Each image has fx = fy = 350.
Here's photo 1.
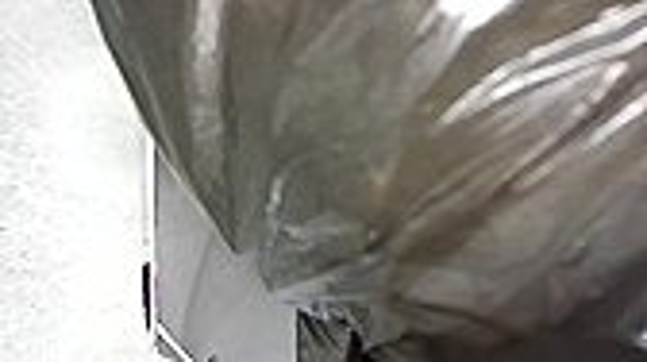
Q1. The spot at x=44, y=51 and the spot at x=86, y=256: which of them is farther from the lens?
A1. spot at x=86, y=256

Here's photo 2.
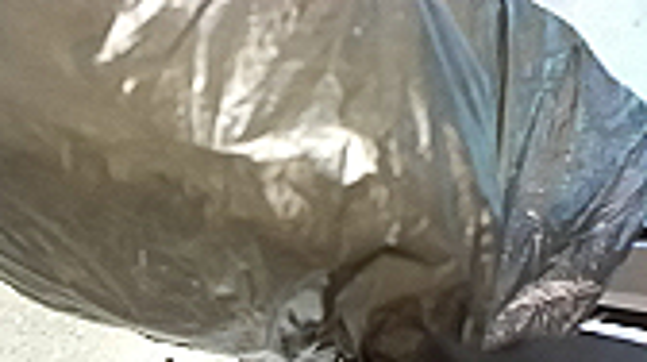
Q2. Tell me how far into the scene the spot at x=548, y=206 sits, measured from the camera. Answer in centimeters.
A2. 13.0

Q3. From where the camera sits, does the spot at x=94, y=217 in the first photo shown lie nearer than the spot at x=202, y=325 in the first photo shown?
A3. No.

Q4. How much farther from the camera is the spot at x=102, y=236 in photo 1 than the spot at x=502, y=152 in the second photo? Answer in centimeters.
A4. 45.2

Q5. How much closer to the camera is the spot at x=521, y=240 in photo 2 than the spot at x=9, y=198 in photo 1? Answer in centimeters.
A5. 38.7

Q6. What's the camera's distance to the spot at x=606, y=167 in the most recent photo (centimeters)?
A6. 14.3

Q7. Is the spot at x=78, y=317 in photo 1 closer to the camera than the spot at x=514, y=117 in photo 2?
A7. No.

